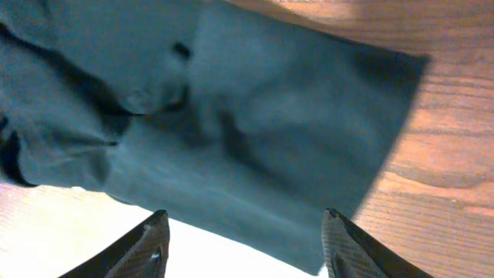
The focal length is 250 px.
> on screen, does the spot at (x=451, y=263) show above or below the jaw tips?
In the image, the spot at (x=451, y=263) is below the jaw tips.
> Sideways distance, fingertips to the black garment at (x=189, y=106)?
Something like 0.047 meters to the left.
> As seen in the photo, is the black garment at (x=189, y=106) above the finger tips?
Yes.
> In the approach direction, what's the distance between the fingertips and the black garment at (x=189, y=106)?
That'd be 0.130 meters.
